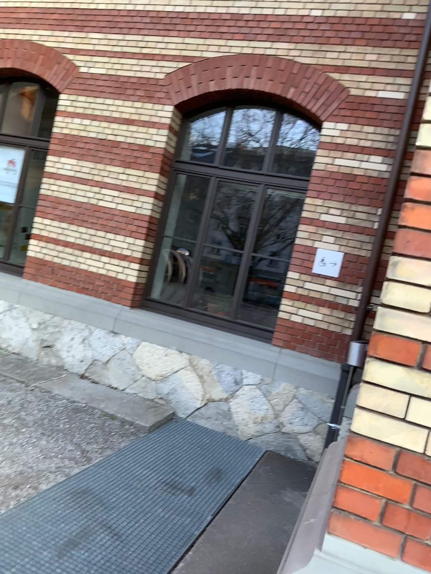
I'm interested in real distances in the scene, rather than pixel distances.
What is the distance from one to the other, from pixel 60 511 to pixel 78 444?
0.99 m

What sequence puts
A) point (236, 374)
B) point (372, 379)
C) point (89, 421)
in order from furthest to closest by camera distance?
point (236, 374), point (89, 421), point (372, 379)

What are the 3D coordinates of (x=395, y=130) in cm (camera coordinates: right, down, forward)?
(174, -145, 459)

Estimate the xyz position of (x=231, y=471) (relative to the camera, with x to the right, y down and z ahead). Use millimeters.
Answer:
(136, 1579, 3957)

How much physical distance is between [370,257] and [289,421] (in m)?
1.80

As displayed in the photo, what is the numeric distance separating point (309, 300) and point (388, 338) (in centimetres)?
356

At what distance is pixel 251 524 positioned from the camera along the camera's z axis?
312cm

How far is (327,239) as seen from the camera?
4766mm

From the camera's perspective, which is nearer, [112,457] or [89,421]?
[112,457]

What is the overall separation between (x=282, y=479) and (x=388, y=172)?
2959 millimetres

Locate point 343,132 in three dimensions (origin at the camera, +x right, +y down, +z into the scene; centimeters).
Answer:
(128, -148, 475)

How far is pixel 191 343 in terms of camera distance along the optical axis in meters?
4.96

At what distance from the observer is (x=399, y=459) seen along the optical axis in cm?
123

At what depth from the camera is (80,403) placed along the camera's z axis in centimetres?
462

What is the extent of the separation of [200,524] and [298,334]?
225 cm

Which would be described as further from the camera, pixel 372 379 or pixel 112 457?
pixel 112 457

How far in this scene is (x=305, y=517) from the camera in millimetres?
1509

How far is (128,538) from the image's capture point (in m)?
2.74

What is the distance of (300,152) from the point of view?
4.91 meters

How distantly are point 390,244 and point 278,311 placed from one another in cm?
127

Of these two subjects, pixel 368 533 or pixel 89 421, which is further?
pixel 89 421

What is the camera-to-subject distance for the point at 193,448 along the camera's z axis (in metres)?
4.26

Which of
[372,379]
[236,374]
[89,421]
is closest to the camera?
[372,379]
